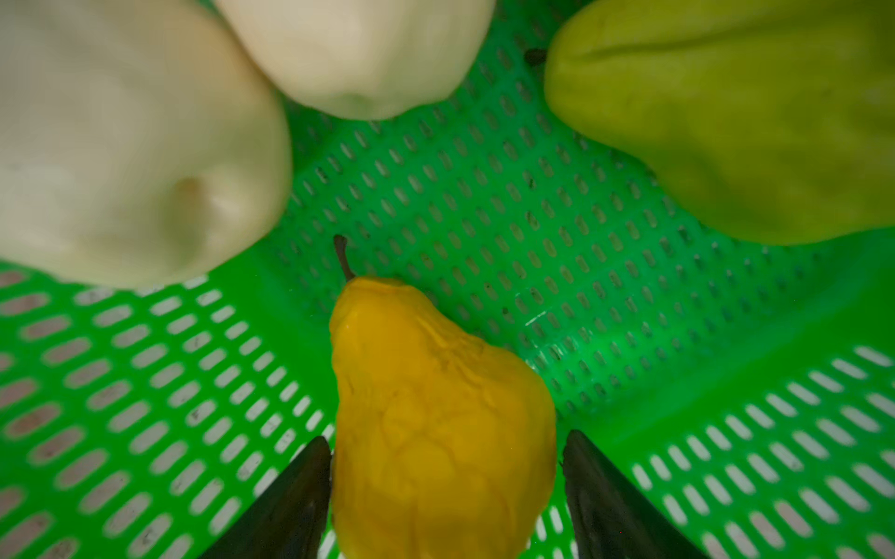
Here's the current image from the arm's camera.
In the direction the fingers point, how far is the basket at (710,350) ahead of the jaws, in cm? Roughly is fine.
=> 3
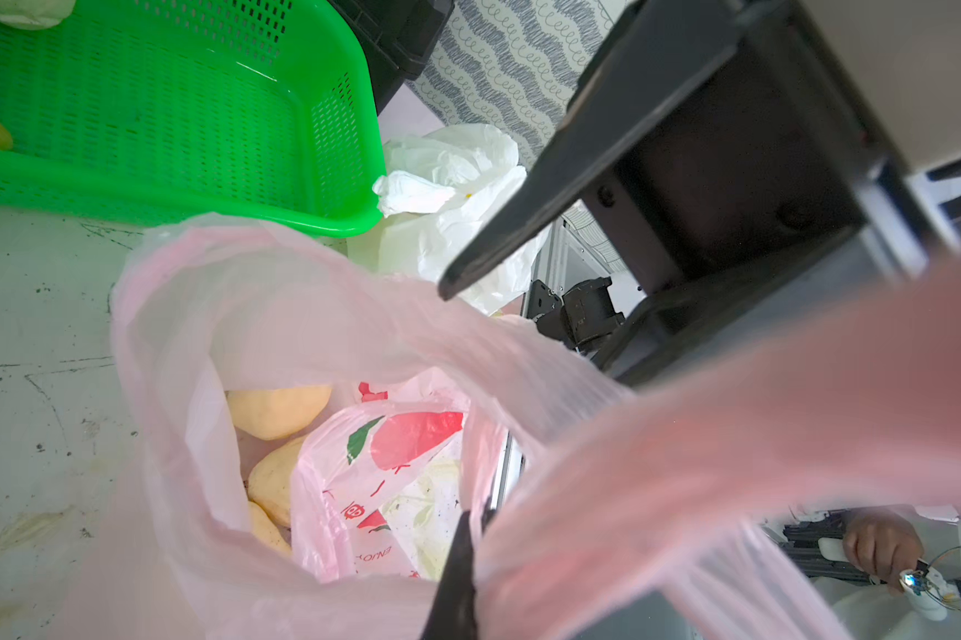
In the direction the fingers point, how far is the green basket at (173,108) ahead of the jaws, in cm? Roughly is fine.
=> 33
